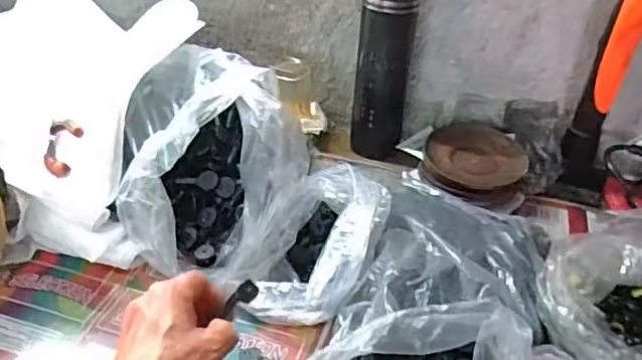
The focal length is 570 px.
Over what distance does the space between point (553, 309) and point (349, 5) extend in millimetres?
454

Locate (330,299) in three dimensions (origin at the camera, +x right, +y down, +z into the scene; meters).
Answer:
(0.008, 0.096, 0.459)

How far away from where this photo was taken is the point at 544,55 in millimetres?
695

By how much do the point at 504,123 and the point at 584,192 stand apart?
0.129 m

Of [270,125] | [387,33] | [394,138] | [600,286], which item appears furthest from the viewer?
[394,138]

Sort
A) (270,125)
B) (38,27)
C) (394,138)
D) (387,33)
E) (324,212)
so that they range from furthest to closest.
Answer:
(38,27) > (394,138) > (387,33) > (324,212) > (270,125)

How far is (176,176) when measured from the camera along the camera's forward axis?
1.862 feet

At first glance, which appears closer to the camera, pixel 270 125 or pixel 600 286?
pixel 600 286

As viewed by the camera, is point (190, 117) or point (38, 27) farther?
point (38, 27)

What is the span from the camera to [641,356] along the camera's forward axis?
1.365ft

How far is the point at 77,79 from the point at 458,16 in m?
0.546

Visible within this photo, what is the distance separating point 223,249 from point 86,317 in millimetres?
129

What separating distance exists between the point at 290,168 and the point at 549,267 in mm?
235

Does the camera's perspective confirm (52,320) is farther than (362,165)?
No

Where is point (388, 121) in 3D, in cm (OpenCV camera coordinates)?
(8.5, -7.4, 71.5)

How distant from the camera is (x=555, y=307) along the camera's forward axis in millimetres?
431

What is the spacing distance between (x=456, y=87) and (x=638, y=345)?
15.86 inches

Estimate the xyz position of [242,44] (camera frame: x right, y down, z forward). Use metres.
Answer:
(-0.110, -0.188, 0.792)

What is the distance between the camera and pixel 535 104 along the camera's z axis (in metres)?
0.721

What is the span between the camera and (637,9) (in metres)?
0.574

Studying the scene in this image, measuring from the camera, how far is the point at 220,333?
0.372 meters

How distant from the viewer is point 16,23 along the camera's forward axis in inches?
31.60

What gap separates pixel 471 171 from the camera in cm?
66.5
